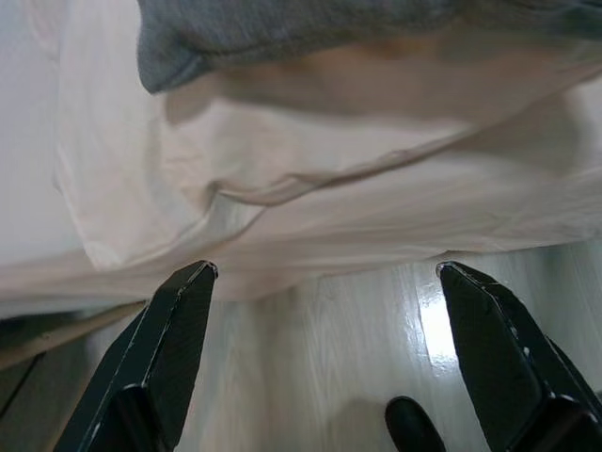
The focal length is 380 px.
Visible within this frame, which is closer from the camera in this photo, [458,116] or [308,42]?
[308,42]

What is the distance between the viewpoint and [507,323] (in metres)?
0.079

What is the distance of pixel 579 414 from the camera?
65 millimetres

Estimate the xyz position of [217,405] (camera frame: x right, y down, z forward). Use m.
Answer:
(-0.154, 0.321, 0.680)

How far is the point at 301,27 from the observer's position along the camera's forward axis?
118 mm

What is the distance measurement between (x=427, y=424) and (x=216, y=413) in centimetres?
35.7

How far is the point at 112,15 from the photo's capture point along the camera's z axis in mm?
212

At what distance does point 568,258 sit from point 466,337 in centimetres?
61.2

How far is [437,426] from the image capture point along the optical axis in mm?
590

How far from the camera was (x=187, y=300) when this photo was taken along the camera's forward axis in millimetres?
89

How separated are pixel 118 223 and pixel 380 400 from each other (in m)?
0.532

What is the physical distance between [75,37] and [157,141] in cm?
10.0

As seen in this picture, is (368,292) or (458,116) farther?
(368,292)

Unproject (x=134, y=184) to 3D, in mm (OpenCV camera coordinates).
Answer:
(-98, -24, 221)

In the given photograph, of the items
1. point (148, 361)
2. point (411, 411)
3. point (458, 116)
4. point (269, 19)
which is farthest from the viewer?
point (411, 411)

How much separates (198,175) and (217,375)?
22.68 inches

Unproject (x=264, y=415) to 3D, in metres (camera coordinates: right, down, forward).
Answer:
(-0.068, 0.328, 0.657)

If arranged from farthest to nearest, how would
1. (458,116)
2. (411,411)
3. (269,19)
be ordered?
(411,411), (458,116), (269,19)

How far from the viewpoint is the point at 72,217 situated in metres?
0.246

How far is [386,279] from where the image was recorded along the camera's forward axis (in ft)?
2.172

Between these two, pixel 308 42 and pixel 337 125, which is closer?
pixel 308 42

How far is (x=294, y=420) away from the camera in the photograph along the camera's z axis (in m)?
0.642

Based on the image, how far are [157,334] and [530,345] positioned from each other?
0.238ft
